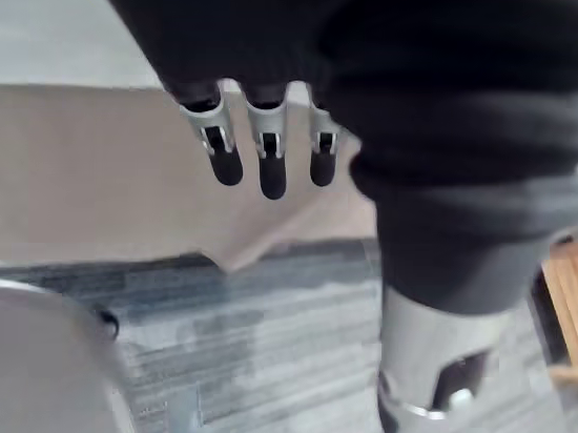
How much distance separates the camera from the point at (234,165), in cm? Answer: About 15 cm.
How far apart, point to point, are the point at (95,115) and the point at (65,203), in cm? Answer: Straight line: 8 cm.
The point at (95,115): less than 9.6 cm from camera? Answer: no
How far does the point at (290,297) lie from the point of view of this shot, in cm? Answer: It's 66 cm away.
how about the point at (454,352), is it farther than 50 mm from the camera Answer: yes
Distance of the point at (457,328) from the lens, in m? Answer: Close to 0.07 m.
